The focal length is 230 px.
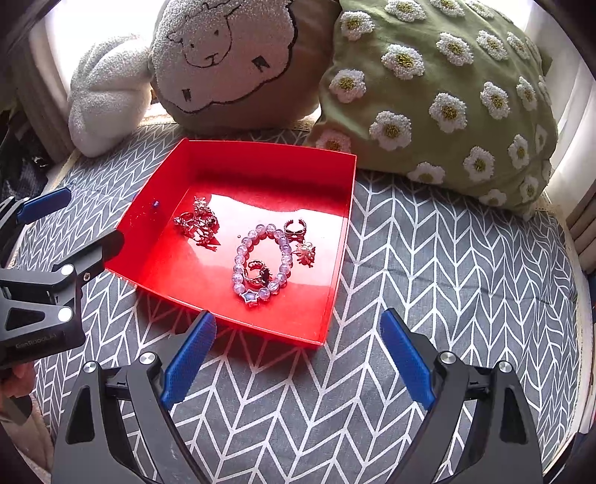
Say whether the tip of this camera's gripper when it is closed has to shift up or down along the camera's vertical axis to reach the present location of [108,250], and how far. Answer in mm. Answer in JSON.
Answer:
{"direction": "up", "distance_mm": 35}

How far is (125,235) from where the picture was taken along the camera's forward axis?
17.9 cm

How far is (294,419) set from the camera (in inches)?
5.62

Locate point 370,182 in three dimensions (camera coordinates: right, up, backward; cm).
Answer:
(8.8, 7.7, -25.5)

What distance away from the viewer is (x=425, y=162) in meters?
0.22

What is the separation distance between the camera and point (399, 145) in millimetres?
218

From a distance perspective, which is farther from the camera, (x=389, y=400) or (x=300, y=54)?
(x=300, y=54)

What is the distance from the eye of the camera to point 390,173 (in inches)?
10.21

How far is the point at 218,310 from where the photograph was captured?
190mm

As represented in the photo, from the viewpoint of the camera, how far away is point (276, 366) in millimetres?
166

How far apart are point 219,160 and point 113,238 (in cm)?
17.7

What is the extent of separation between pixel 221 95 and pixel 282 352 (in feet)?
1.05

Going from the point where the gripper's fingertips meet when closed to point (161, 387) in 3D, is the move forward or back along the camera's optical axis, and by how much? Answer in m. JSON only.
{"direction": "back", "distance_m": 0.074}

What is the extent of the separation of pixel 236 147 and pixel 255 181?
0.05 m

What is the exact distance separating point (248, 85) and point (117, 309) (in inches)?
12.49

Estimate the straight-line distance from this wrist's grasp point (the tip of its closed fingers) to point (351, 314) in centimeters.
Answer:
7.6

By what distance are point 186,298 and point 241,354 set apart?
0.247ft

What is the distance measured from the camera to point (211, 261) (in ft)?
0.70

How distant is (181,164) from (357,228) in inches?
8.59

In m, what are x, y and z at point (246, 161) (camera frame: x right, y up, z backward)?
(-0.057, 0.099, -0.246)

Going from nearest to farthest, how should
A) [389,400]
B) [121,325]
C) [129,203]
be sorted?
[389,400], [121,325], [129,203]

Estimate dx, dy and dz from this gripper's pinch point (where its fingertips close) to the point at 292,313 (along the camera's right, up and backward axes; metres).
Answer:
(-0.004, -0.019, -0.059)

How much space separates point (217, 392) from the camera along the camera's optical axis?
0.15 meters

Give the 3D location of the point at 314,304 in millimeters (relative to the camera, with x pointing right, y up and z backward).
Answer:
(16, -49, -191)

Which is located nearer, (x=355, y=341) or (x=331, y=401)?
(x=331, y=401)

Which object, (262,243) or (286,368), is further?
(262,243)

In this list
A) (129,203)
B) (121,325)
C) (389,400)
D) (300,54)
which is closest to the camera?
(389,400)
